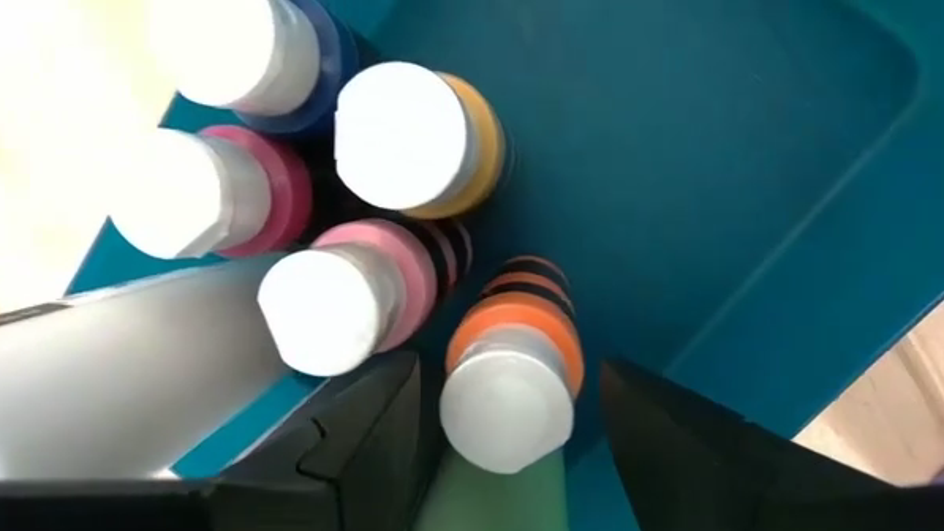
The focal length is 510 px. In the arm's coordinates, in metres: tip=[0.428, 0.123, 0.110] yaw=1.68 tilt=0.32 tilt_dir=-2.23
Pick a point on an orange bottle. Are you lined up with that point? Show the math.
Orange bottle: pixel (506, 376)
Going straight down, the gripper lands at: (511, 375)
Error right in the picture ≈ 0.001 m
Error up in the picture ≈ 0.002 m
Picture right, in the arm's axes = (cos(yaw), sin(yaw)) = (cos(1.68), sin(1.68)) = (-0.109, 0.994)
Picture up, in the arm's axes = (-sin(yaw), cos(yaw)) = (-0.994, -0.109)
Move = error right · picture right + error up · picture up = 0.001 · (-0.109, 0.994) + 0.002 · (-0.994, -0.109) = (-0.002, 0.001) m
New position = tip + move = (0.428, 0.123) + (-0.002, 0.001) = (0.426, 0.124) m
Length of the move = √((-0.002)² + 0.001²) = 0.002 m
Lined up (within 0.02 m)? 0.002 < 0.02, so yes
